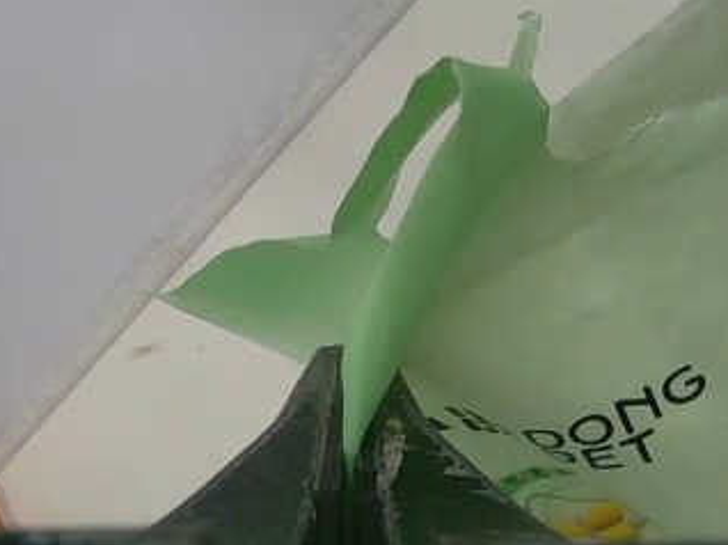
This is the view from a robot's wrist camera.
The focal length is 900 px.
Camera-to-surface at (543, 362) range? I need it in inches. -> 5.5
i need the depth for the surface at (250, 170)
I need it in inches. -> 25.2
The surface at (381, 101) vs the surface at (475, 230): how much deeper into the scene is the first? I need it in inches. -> 18.7
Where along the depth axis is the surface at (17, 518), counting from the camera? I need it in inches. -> 24.2
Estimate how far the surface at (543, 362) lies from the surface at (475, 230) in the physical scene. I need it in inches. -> 1.0
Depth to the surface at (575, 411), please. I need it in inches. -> 5.5
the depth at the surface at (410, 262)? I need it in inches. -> 4.9
